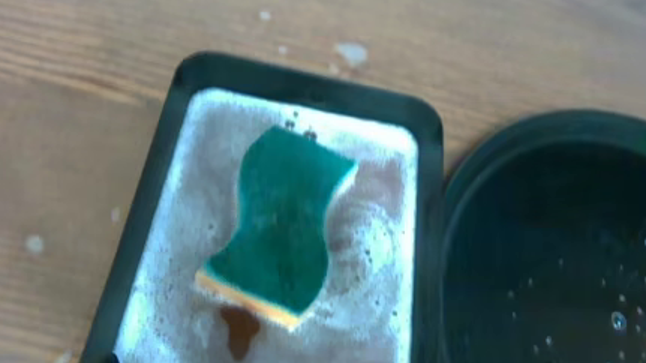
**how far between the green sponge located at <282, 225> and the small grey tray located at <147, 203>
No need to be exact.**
88 mm

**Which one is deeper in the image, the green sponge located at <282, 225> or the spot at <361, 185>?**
the spot at <361, 185>

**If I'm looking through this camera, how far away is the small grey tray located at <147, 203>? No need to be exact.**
309 mm

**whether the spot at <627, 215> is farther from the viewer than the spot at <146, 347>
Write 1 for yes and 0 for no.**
1

